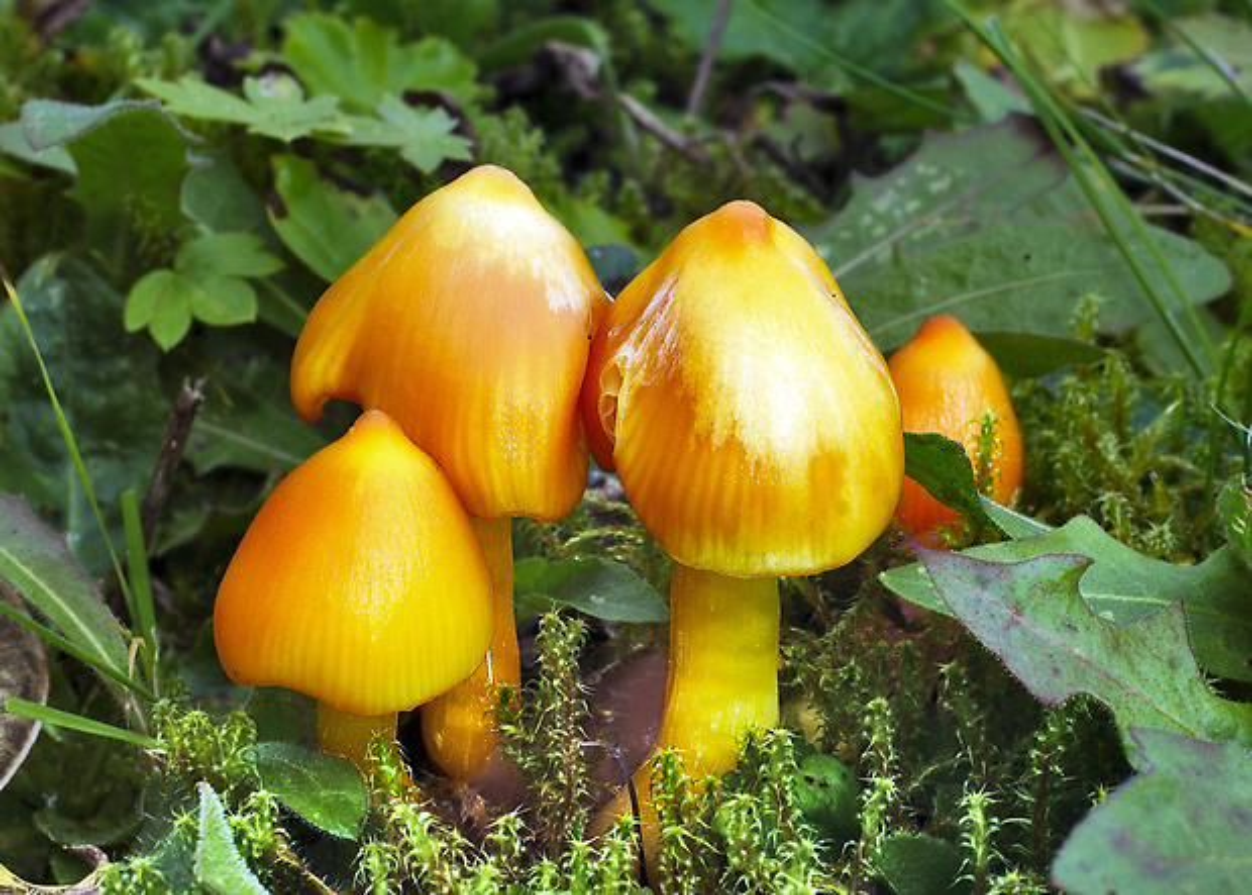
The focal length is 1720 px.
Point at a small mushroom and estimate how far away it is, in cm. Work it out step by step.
Position in the image: (740, 457)
Opposite edges: (649, 851), (752, 209)
Apparent size = sqrt((752 - 649)^2 + (851 - 209)^2) = 650 px
True size ≈ 5.3 cm
Distance from the camera = focal length * true size / apparent size = 1720 * 5.3 / 650 = 14.0 cm
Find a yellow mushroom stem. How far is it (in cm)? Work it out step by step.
Position in the image: (709, 679)
Opposite edges: (645, 853), (750, 578)
Apparent size = sqrt((750 - 645)^2 + (853 - 578)^2) = 294 px
True size ≈ 2.6 cm
Distance from the camera = focal length * true size / apparent size = 1720 * 2.6 / 294 = 15.2 cm
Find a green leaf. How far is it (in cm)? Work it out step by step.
Position in the image: (990, 241)
Opposite edges: (812, 229), (1228, 273)
Apparent size = sqrt((1228 - 812)^2 + (273 - 229)^2) = 418 px
True size ≈ 5.2 cm
Distance from the camera = focal length * true size / apparent size = 1720 * 5.2 / 418 = 21.4 cm
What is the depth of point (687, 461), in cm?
13.7
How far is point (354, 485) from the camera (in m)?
0.140
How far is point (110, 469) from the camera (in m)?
0.195
